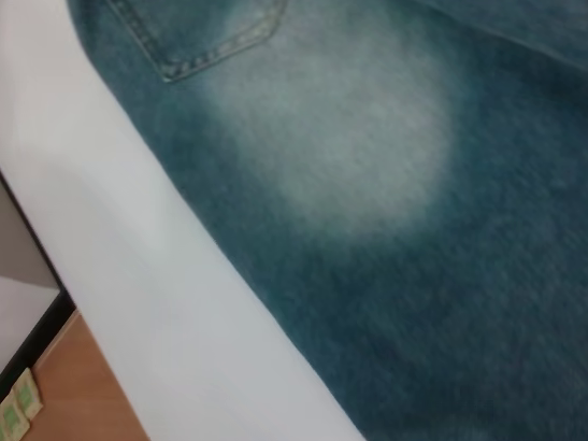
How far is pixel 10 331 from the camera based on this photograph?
1364 millimetres

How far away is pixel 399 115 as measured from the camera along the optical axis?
0.845 feet

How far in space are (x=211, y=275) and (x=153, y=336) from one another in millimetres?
41

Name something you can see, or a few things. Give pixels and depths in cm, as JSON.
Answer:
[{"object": "white table", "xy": [159, 310], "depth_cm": 30.5}]

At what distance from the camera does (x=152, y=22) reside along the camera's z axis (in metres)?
0.357

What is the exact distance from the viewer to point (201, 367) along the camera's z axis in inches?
11.08

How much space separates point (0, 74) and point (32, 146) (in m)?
0.083

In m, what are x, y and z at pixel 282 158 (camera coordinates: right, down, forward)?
(-0.005, -0.027, 0.286)

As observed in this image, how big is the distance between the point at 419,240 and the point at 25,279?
1260 mm

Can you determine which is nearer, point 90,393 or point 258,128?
point 258,128

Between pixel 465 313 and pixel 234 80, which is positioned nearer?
pixel 465 313

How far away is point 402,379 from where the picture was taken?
0.227 metres

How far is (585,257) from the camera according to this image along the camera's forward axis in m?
0.205

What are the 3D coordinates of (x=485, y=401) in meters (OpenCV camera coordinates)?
(0.061, 0.058, 0.210)

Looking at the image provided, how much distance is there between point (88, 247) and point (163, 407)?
0.336 feet

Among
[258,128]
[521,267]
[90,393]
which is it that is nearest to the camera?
[521,267]

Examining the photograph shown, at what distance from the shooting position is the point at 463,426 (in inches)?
8.33

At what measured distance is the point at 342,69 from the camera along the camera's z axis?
280mm
